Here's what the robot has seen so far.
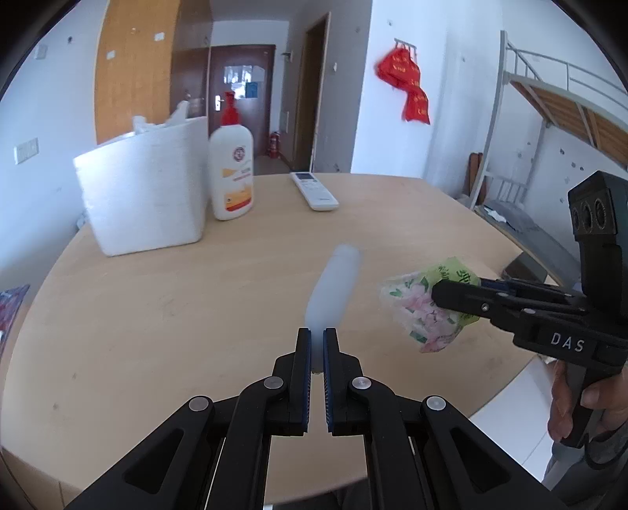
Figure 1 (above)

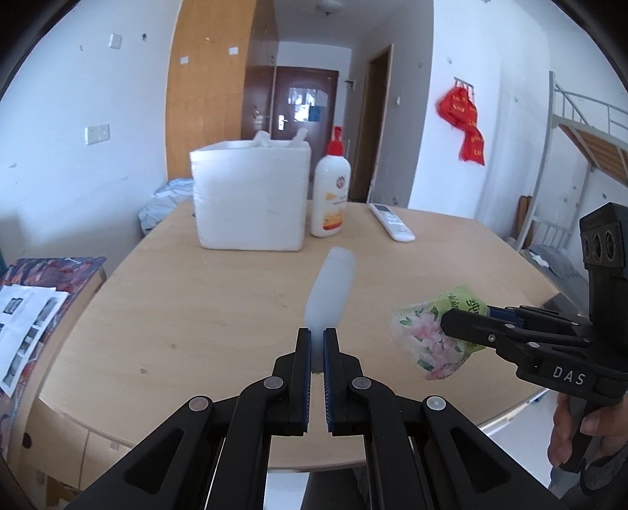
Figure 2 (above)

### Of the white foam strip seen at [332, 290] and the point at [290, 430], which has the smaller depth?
the point at [290, 430]

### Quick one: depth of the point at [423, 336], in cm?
13.9 centimetres

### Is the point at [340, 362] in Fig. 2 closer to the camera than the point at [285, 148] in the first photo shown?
yep

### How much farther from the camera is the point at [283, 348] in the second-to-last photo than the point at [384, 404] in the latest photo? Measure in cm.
12.8 centimetres

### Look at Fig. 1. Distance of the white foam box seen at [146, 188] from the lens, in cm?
22.8 centimetres

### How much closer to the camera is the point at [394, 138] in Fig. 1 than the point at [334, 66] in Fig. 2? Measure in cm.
131.5 centimetres

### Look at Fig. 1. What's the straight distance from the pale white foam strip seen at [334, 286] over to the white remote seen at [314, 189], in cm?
32.3 centimetres

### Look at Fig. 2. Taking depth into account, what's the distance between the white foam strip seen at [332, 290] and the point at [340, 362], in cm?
6.1 centimetres

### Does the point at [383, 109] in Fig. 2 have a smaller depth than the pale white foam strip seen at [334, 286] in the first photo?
nope

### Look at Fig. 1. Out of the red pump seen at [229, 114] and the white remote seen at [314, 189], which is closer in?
the red pump

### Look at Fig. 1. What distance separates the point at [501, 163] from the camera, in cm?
174.1 centimetres

